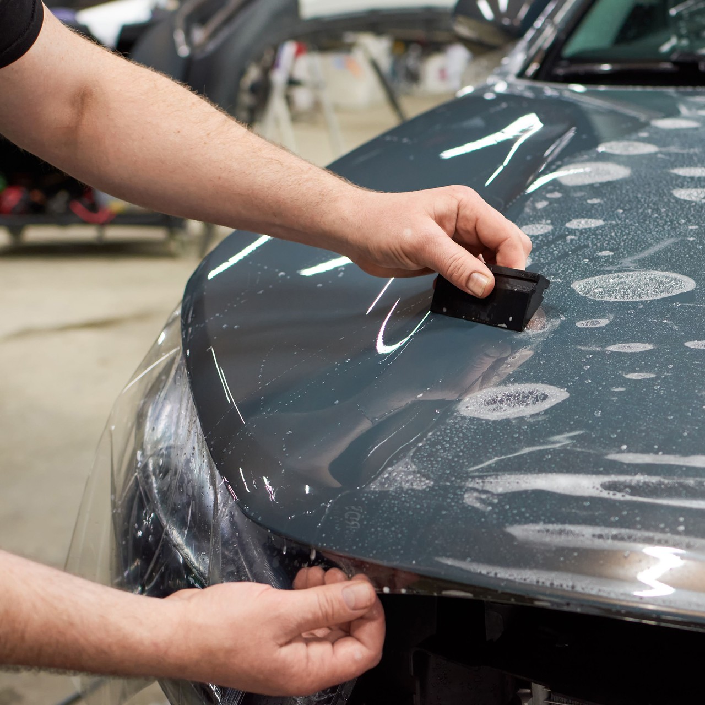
Query: Guess how far the black squeegee tool seen at [497, 302] is from the lens.
Result: 95.8 centimetres.
Query: Guess how far the spot at [186, 476] is from the lens.
Result: 97.9 centimetres.
Query: Guess how far the spot at [497, 447] is from the lens.
Result: 81.7 centimetres.
Query: Guess how far the spot at [406, 423] is from the lens.
Result: 85.3 centimetres.
Query: Guess how far the spot at [93, 67] is from the lens.
Result: 116.4 centimetres.
